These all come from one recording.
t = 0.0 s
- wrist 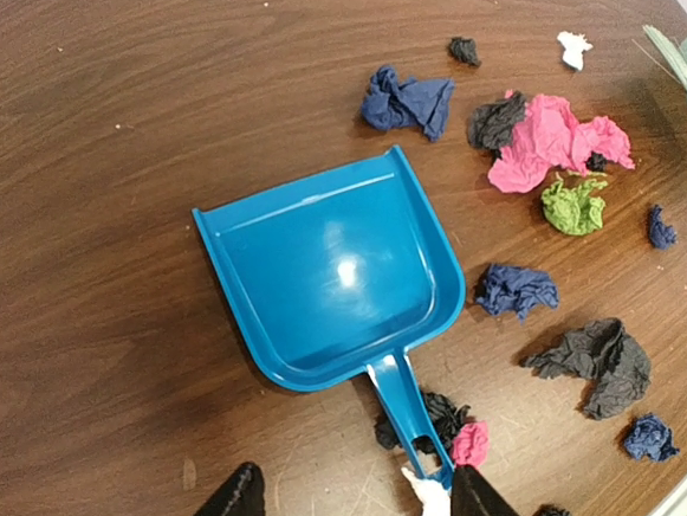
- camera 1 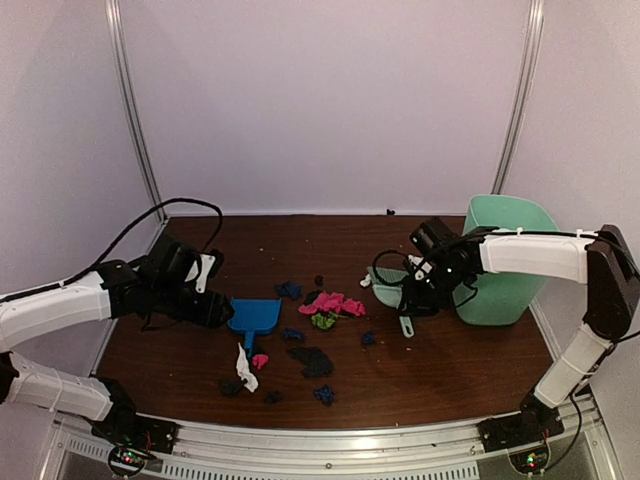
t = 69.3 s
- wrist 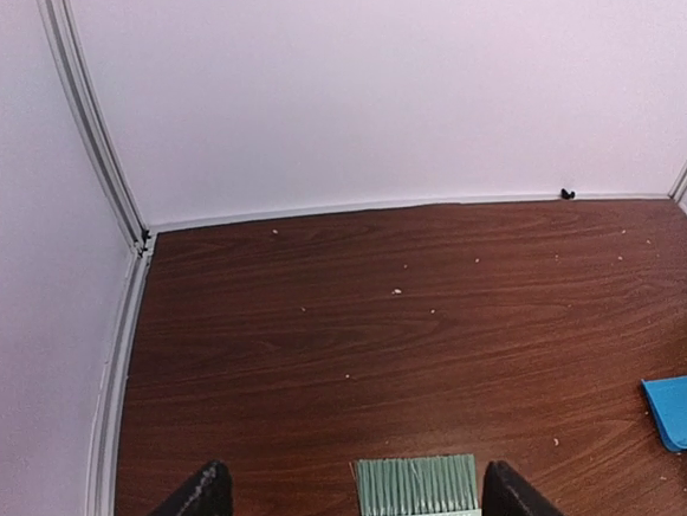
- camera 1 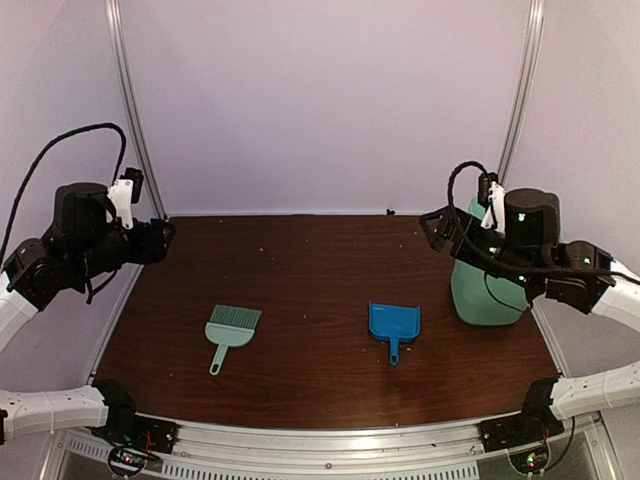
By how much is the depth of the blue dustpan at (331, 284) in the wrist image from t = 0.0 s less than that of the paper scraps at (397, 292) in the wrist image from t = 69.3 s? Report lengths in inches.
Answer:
12.6
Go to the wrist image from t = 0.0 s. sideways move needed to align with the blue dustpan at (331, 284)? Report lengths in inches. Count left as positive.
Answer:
0.5
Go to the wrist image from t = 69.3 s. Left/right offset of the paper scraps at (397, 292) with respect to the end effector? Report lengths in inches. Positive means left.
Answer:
-2.2
